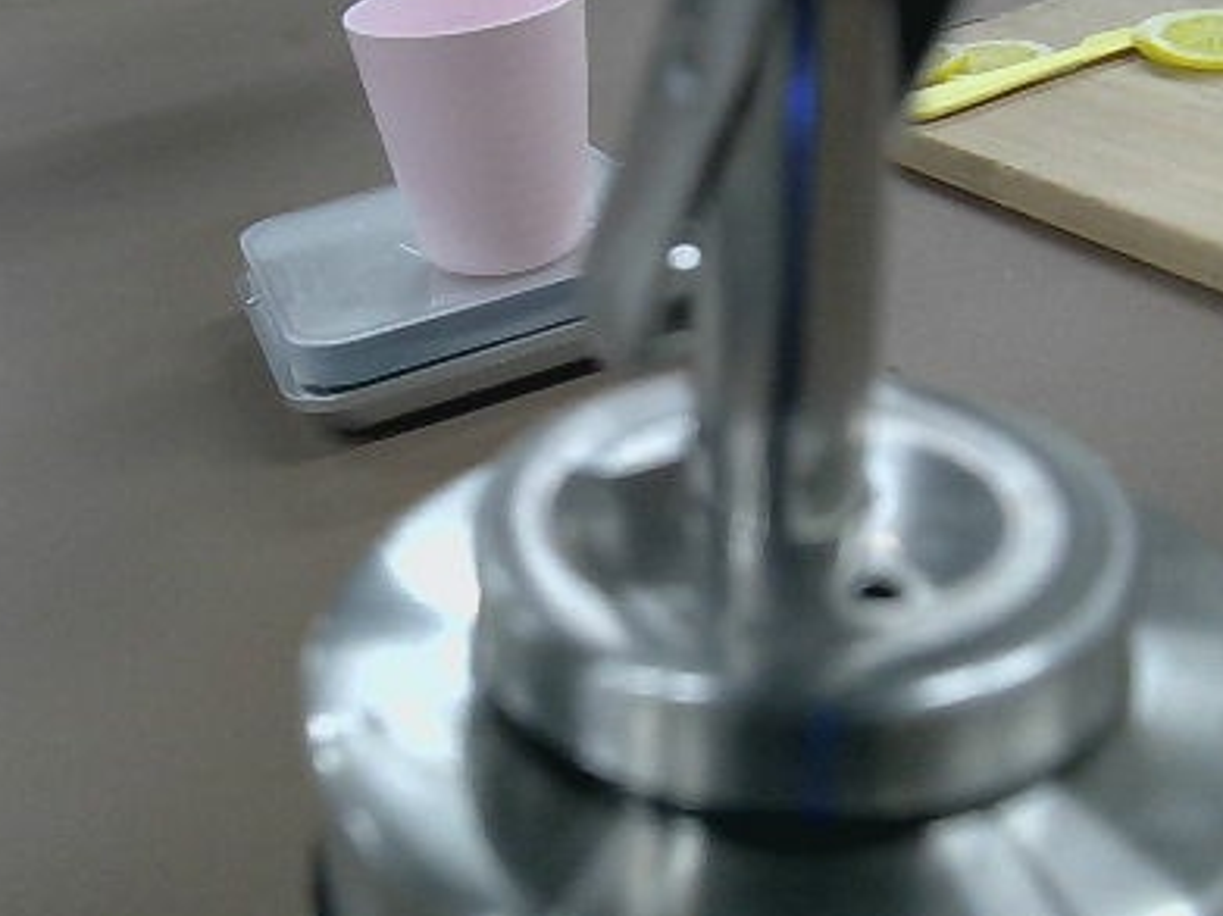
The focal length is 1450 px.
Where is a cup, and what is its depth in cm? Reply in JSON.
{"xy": [470, 57], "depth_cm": 42.3}
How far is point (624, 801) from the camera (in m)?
0.168
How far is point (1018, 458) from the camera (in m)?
0.198
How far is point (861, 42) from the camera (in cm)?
13.5
